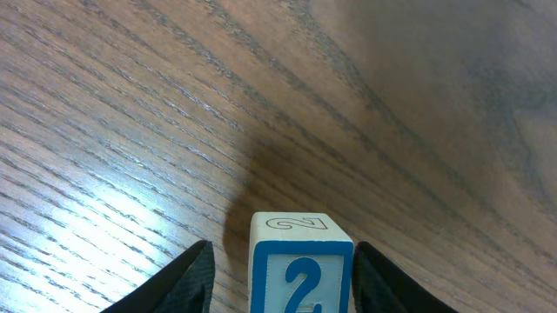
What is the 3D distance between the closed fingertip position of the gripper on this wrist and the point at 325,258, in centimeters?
2.0

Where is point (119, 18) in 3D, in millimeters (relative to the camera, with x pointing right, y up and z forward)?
(-58, 50, 101)

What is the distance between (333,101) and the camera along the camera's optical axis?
0.368 feet

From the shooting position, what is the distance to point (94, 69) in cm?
10.1

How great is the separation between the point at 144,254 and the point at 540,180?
0.172 metres

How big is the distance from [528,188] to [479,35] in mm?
71

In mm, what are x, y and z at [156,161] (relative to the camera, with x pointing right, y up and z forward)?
(-47, -2, 106)

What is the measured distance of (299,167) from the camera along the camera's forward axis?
0.369ft

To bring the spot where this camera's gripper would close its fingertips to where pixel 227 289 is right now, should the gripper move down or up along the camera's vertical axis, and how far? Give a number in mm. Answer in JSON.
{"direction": "down", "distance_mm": 19}

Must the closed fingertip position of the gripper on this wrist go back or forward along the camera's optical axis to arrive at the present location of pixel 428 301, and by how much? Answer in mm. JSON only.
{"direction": "back", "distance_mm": 37}

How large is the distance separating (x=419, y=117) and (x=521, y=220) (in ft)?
0.225

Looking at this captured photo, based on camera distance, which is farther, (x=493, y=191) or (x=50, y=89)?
(x=493, y=191)

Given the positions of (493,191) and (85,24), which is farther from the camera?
(493,191)

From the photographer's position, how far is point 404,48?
0.374 ft

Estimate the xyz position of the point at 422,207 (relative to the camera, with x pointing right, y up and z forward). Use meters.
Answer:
(0.060, -0.022, 0.120)

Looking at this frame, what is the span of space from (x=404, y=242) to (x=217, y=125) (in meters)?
0.092

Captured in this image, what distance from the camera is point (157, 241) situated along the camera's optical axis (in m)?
0.108

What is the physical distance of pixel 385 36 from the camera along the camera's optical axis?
11.3 cm

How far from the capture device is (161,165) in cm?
10.6

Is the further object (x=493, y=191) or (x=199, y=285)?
(x=493, y=191)

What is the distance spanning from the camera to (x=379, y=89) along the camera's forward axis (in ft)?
0.374

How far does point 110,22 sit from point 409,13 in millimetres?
114

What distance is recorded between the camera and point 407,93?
0.379 feet

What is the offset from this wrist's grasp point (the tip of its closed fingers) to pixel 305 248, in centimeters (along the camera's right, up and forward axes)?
(0.8, 0.8, -1.4)

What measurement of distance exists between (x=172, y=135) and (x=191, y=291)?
0.056 meters
